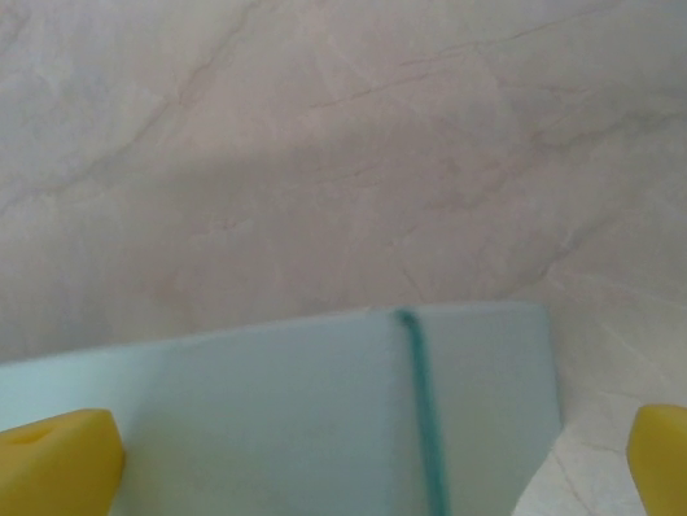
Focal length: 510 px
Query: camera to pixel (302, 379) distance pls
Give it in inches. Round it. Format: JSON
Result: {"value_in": 3}
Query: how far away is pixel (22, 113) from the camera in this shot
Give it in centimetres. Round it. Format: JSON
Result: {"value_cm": 32}
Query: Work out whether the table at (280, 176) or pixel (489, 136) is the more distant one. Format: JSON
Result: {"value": "table at (280, 176)"}
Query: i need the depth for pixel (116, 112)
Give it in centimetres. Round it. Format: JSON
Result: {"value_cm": 28}
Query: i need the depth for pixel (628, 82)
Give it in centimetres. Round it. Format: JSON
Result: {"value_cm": 15}
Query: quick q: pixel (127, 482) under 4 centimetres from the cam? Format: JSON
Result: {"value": false}
